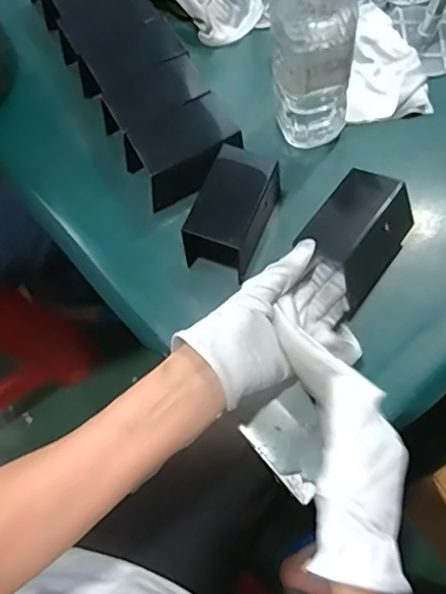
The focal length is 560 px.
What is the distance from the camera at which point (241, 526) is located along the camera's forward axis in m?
0.59

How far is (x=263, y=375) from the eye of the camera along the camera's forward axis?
16.89 inches

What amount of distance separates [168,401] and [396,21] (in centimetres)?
49.1

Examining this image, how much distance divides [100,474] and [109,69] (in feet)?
1.28

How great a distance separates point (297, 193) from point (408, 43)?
21.6 centimetres

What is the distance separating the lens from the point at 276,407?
47.7 cm

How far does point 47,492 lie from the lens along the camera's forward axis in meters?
0.40

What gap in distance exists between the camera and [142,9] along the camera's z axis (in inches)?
23.08

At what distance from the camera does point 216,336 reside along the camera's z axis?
16.36 inches

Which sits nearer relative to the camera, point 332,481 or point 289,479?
point 332,481

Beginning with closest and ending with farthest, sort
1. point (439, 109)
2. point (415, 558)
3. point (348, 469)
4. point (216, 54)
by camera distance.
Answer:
point (348, 469) → point (439, 109) → point (216, 54) → point (415, 558)

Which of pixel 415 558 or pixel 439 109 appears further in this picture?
pixel 415 558

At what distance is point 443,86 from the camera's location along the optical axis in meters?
0.57

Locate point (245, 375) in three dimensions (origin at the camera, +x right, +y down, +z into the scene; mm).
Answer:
(18, 59, 420)

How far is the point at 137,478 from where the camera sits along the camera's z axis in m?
0.41

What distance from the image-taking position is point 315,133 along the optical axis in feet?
1.79

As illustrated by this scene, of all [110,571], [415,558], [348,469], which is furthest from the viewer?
[415,558]

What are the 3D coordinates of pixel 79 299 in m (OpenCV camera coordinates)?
(-0.271, 0.006, 1.083)

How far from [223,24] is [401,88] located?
0.21 m

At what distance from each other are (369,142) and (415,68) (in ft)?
0.33

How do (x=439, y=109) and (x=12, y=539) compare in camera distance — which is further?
(x=439, y=109)

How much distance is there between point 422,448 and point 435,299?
0.77m

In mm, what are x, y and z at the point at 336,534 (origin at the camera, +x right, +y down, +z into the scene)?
(73, 152, 352)
